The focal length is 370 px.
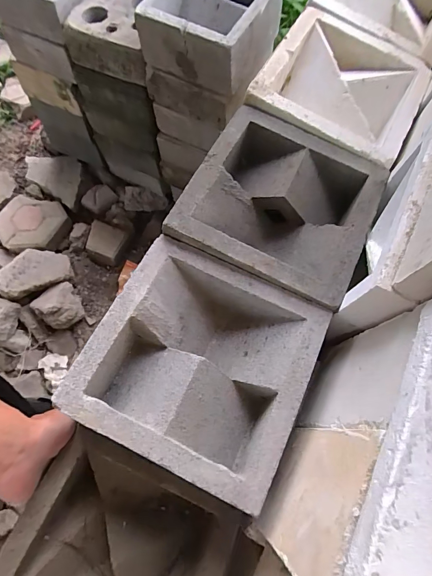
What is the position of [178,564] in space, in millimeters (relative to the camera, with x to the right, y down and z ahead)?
(-39, 288, 385)

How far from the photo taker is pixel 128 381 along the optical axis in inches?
15.03

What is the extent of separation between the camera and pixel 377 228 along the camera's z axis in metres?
0.406

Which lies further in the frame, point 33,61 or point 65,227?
point 65,227

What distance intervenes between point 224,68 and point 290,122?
27.2cm

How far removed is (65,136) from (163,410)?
1036 millimetres

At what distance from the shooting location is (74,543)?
14.83 inches

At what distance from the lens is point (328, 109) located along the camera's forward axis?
1.550 feet

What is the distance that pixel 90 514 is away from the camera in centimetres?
39.3

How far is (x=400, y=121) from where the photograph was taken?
18.68 inches

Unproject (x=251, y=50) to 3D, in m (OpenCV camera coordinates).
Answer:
(0.066, -0.445, 0.686)

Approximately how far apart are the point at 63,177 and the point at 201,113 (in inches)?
22.33

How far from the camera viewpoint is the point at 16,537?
1.154 ft

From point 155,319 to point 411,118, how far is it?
41.1cm

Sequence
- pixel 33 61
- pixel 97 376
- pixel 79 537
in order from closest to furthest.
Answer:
1. pixel 97 376
2. pixel 79 537
3. pixel 33 61

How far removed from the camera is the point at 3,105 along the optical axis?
4.198ft

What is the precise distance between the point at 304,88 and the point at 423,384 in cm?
44.6

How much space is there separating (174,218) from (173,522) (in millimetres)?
326

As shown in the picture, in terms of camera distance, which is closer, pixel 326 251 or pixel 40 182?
pixel 326 251

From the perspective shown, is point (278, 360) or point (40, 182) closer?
point (278, 360)

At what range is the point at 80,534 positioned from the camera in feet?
1.252

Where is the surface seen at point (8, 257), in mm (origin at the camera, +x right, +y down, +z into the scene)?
(-615, -89, 1096)

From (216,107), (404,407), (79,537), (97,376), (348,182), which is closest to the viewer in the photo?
(404,407)
